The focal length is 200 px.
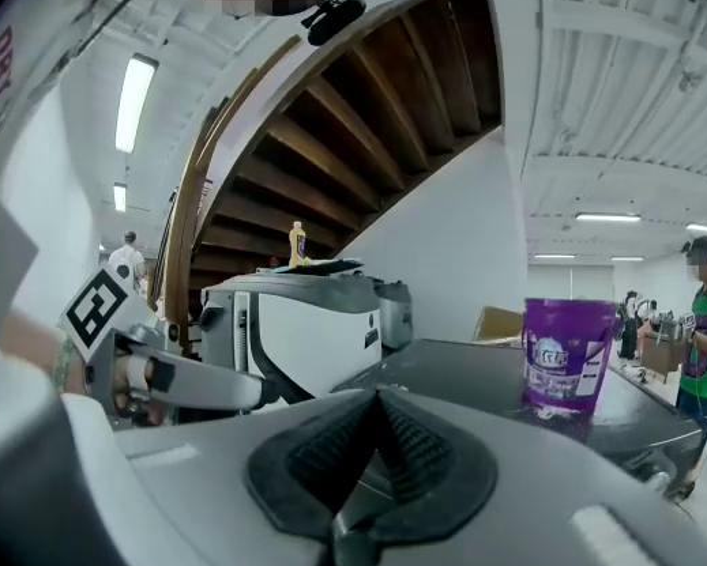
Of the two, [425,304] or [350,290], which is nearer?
[350,290]

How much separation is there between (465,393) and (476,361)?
21.0 cm

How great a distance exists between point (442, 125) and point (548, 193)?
2469 millimetres

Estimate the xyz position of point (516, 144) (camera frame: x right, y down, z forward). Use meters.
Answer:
(1.410, -1.266, 1.298)

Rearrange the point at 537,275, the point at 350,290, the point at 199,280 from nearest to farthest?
the point at 350,290 → the point at 199,280 → the point at 537,275

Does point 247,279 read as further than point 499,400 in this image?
Yes

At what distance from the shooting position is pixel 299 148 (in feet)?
3.334

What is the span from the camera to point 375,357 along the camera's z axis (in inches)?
29.52

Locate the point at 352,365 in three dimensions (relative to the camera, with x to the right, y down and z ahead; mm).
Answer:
(-8, 250, 599)

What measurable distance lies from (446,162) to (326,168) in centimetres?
105.3

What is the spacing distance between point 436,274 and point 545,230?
368.7 centimetres

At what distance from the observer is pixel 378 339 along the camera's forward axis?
0.796 metres

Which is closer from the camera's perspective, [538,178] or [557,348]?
[557,348]

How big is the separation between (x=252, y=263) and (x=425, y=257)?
1490 millimetres

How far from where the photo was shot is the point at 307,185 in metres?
1.369

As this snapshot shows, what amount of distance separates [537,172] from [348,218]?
217.2 centimetres

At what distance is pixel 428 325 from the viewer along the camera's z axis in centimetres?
159.2

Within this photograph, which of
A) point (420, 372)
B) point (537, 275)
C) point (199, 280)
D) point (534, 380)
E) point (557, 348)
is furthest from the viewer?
point (537, 275)

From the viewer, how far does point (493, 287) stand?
134.8cm

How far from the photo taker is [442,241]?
155.8 centimetres

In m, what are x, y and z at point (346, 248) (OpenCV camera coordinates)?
(-0.070, -0.343, 2.022)

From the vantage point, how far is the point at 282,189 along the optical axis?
4.011 feet

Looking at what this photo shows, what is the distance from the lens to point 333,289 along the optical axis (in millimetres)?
619
